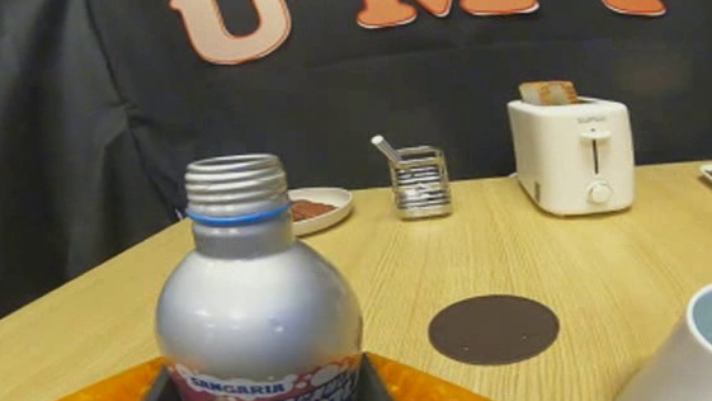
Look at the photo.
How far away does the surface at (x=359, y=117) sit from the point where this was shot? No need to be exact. 876 mm
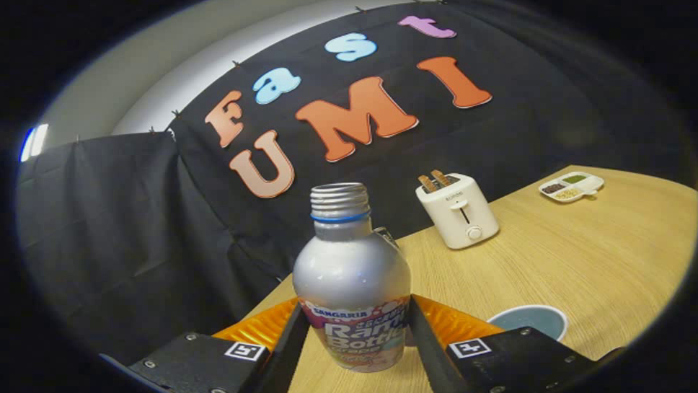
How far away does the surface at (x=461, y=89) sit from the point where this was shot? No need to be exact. 646 mm
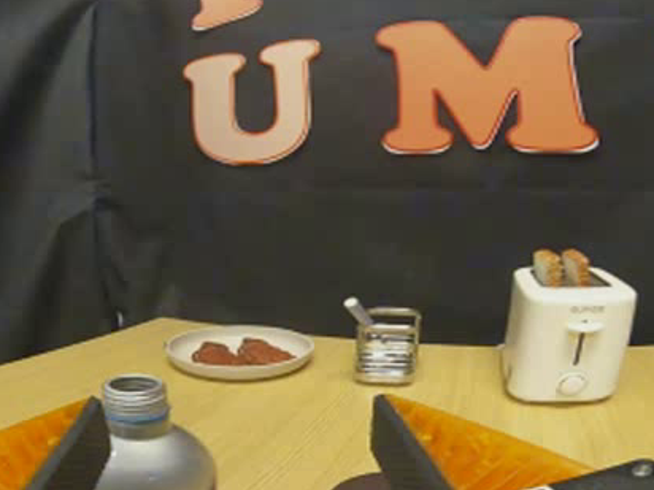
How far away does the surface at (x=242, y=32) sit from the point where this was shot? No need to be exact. 989 mm
